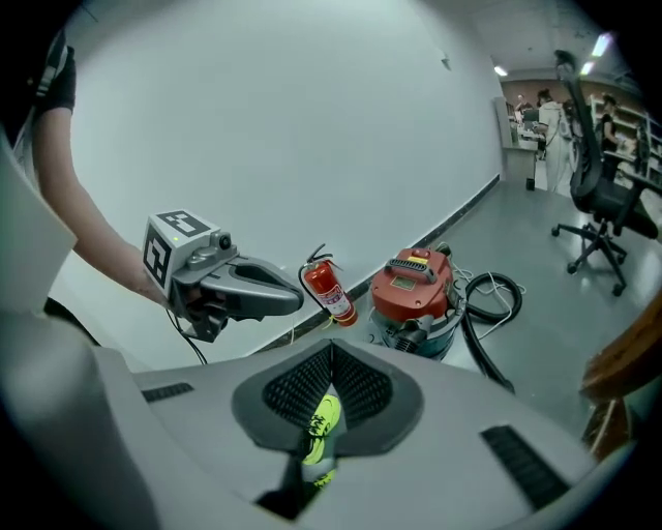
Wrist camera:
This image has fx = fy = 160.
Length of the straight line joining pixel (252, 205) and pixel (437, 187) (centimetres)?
110.6 centimetres
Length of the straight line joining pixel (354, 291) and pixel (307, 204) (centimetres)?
56.6 centimetres
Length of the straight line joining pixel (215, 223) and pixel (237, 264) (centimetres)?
53.0 centimetres
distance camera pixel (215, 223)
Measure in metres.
0.530 metres
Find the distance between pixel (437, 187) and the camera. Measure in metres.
0.877 metres
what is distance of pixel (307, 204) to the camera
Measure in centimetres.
64.2 centimetres
